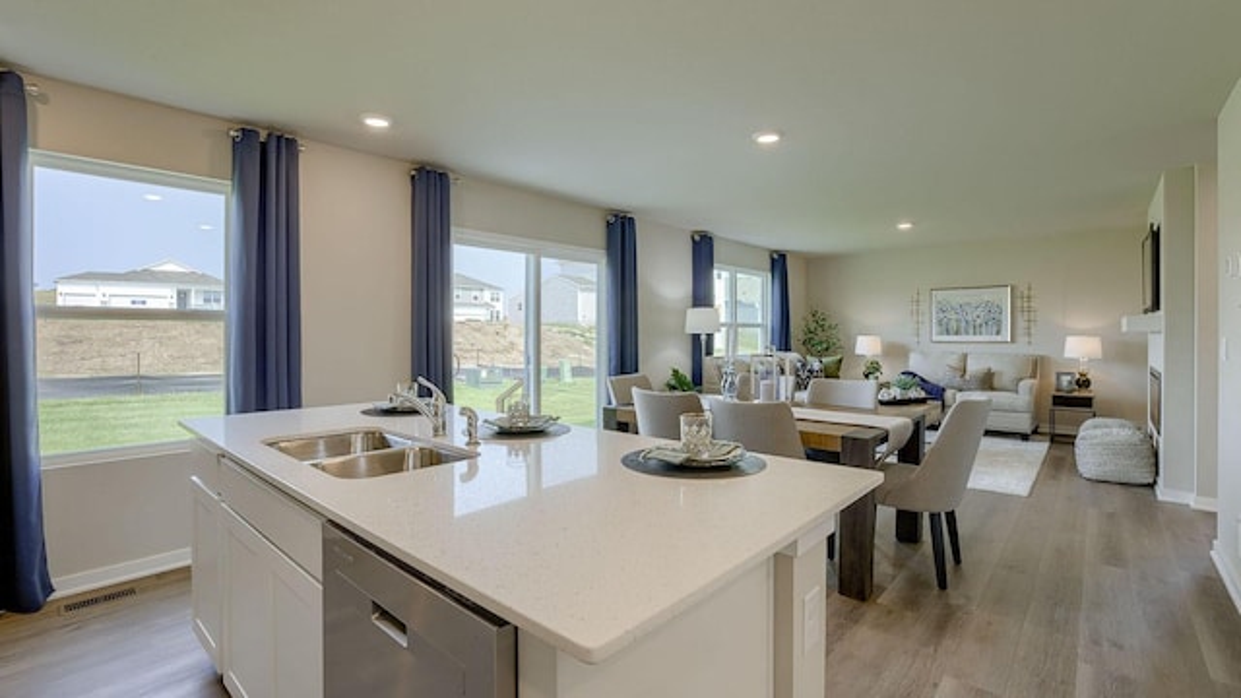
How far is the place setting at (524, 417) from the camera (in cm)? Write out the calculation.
Endpoints: (483, 426), (566, 426)
Real size ~ 29.8 cm
Size in the image = 566 - 483 = 83 px
Focal length ~ 580 px
Depth = focal length * real size / size in the image = 580 * 29.8 / 83 = 208.2 cm
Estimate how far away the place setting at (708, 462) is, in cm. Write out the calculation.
Endpoints: (621, 460), (764, 460)
Real size ~ 38.6 cm
Size in the image = 764 - 621 = 143 px
Depth = focal length * real size / size in the image = 580 * 38.6 / 143 = 156.6 cm
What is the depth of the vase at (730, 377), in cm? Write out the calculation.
Endpoints: (729, 359), (729, 399)
Real size ~ 26.4 cm
Size in the image = 399 - 359 = 40 px
Depth = focal length * real size / size in the image = 580 * 26.4 / 40 = 382.8 cm
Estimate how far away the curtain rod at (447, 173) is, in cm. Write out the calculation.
Endpoints: (410, 169), (462, 178)
Real size ~ 38.1 cm
Size in the image = sqrt((462 - 410)**2 + (178 - 169)**2) = 53 px
Depth = focal length * real size / size in the image = 580 * 38.1 / 53 = 416.9 cm
